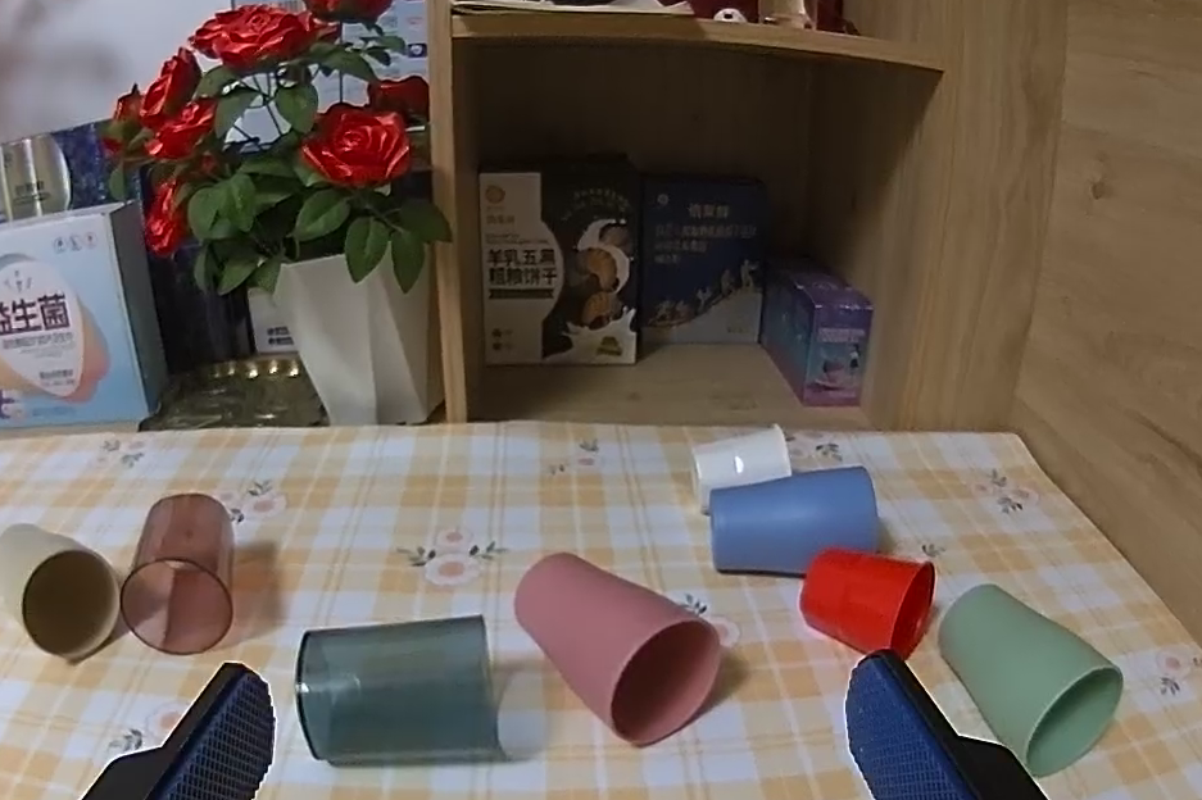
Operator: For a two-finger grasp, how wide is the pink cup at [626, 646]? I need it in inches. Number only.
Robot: 2.4
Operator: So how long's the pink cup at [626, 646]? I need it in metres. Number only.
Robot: 0.118
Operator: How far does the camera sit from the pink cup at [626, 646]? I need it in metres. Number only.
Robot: 0.358
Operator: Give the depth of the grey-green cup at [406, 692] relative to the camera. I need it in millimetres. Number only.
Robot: 346
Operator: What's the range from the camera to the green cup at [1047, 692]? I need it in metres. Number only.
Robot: 0.323
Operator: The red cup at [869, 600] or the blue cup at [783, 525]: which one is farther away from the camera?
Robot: blue cup
